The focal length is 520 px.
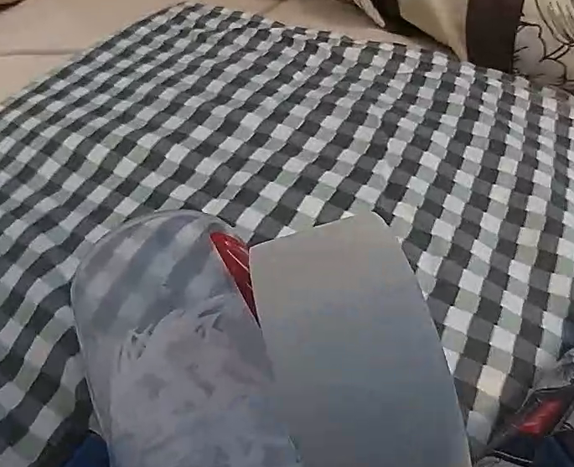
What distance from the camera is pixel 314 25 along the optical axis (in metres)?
0.380

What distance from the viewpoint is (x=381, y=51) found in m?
0.319

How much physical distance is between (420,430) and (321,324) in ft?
0.089

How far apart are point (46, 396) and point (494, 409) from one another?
0.150 metres

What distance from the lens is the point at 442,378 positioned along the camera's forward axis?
0.289 ft

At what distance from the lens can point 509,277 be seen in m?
0.194

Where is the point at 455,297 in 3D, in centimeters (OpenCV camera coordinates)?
(6.4, 2.4, 18.7)

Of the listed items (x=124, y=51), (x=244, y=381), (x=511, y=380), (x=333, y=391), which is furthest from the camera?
(x=124, y=51)

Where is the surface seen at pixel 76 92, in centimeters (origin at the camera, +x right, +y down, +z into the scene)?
(-12.9, -8.8, 29.0)

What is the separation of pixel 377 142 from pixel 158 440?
188 millimetres

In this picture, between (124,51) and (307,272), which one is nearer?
(307,272)

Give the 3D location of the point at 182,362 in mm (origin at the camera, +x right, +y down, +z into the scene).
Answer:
(-25, 30, 116)

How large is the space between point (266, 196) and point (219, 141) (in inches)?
1.94

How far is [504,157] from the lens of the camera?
9.72 inches

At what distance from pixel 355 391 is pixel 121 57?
304 millimetres

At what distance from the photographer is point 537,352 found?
169 mm

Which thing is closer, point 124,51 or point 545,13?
point 545,13

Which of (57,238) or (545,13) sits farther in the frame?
(545,13)

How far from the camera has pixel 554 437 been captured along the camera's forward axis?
87 mm

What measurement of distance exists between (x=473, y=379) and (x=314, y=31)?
0.268 meters

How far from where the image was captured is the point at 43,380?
15.9 centimetres

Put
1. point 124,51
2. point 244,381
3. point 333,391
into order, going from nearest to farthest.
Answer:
point 333,391 → point 244,381 → point 124,51

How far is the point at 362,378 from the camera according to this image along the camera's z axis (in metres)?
0.088
